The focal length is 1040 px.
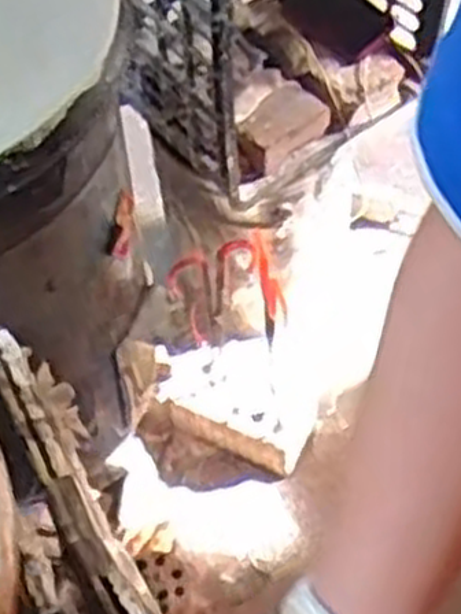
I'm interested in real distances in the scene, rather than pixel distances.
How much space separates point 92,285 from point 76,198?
0.371ft

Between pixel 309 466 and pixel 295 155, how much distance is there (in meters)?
0.474

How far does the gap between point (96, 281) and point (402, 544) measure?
22.00 inches

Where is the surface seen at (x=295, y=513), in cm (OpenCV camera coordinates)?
(9.4, 29.7, 151.7)

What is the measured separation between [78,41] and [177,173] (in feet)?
2.444

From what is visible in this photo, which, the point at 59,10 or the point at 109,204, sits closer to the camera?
the point at 59,10

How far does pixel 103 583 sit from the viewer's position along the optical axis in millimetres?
619

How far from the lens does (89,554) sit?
623 mm

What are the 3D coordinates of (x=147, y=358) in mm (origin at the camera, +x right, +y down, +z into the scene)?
(-86, 53, 1079)

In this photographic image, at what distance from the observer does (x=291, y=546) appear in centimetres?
147.6

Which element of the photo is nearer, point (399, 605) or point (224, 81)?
point (399, 605)

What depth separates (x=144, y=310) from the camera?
1031 mm

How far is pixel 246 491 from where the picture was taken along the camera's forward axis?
1.535 meters

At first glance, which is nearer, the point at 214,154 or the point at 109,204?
the point at 109,204

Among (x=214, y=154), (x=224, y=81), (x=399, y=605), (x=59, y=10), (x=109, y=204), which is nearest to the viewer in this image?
(x=399, y=605)

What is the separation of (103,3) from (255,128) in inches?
21.10

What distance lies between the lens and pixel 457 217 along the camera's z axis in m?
0.387

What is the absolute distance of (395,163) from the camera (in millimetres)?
1896

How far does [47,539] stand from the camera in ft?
3.909

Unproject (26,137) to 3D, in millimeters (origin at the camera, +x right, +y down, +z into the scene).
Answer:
(-141, -117, 716)

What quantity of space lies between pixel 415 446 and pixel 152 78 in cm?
103.2

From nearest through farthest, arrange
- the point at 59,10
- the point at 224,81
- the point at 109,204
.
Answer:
the point at 59,10
the point at 109,204
the point at 224,81

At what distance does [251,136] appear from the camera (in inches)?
51.96
